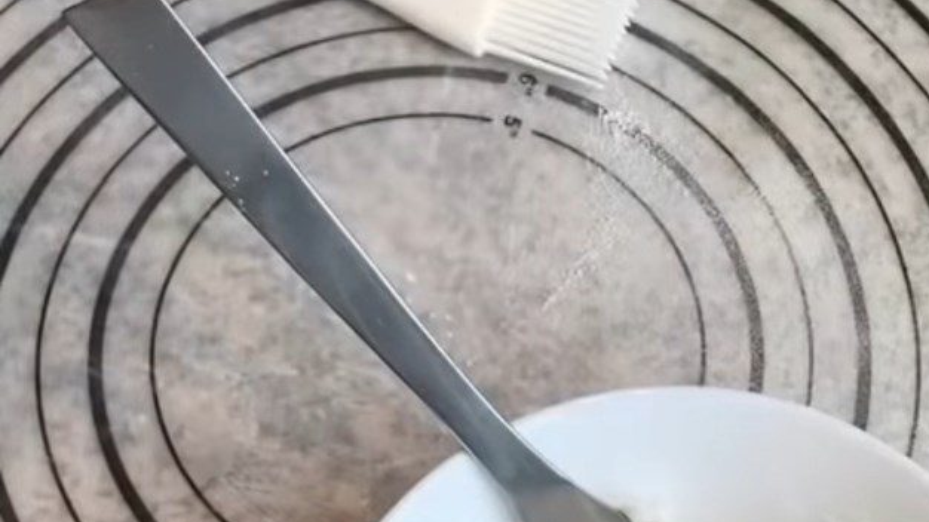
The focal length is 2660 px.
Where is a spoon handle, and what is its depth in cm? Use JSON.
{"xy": [293, 218], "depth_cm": 52.3}
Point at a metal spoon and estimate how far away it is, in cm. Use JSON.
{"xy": [564, 521], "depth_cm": 53.6}
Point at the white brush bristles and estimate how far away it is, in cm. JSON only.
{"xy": [564, 8], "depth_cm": 59.3}
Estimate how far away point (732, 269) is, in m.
0.584
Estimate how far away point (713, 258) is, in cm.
58.5
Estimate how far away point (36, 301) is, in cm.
58.5
